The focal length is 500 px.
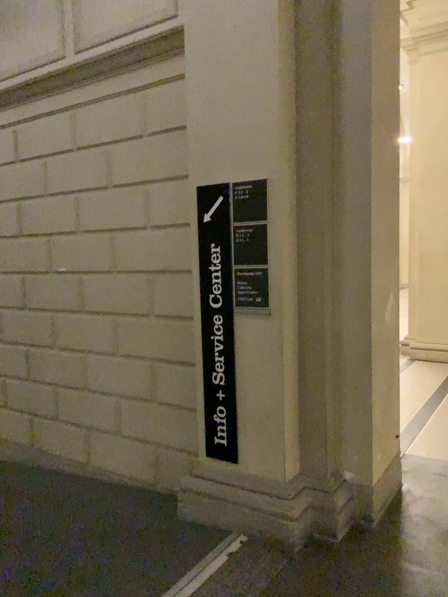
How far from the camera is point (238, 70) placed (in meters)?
2.48

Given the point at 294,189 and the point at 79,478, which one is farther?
the point at 79,478

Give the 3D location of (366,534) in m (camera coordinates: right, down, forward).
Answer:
(0.73, 1.23, 2.52)

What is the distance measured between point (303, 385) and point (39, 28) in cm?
309

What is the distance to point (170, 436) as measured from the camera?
3109mm

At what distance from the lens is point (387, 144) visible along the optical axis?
2617 millimetres

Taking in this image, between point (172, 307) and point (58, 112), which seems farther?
point (58, 112)

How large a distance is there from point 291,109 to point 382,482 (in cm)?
205

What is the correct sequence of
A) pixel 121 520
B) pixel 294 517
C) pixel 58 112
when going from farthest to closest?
1. pixel 58 112
2. pixel 121 520
3. pixel 294 517

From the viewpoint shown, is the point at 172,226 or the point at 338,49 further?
the point at 172,226

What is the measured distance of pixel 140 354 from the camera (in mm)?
3207

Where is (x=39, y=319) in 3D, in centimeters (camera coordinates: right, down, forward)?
(-139, 21, 376)

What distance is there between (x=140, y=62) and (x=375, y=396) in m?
2.38

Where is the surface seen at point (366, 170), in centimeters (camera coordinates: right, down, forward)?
(73, -62, 254)

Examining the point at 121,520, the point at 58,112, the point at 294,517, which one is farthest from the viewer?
the point at 58,112

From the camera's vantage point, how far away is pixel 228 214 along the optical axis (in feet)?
8.44

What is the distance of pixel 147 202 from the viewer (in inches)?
121

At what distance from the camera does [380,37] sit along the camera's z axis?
2.69 metres

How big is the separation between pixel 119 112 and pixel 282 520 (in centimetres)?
257

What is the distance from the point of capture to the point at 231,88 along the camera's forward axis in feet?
8.23

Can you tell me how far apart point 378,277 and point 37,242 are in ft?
8.18

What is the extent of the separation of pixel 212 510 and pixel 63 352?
5.47 ft

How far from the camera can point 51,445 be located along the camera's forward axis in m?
3.83
